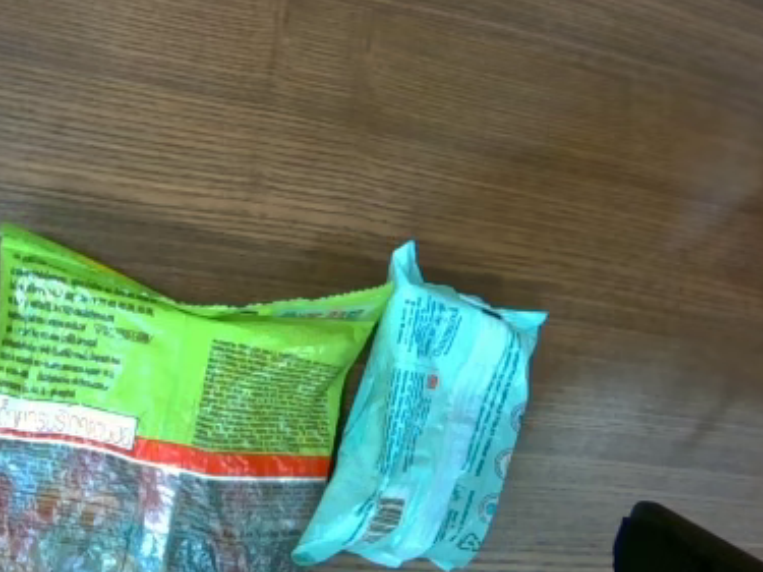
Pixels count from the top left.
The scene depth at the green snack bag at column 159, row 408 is 9.0 in.
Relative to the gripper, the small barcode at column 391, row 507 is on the right.
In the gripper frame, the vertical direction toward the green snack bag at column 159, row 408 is down.
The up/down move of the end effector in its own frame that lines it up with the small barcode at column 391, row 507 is 4.0 in down.
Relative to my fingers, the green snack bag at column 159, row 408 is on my left.
